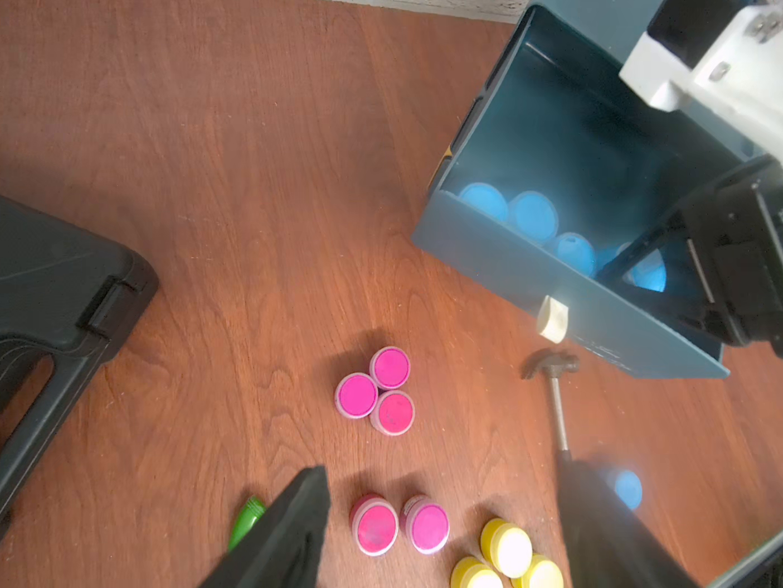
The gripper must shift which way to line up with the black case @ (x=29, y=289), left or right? left
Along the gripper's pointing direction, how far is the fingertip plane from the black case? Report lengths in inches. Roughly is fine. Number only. 5
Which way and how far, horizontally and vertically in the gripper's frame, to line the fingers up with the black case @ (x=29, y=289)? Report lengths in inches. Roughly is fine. left: 10, down: 1
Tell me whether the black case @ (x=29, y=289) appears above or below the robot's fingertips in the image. above
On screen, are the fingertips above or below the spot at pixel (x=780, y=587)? above
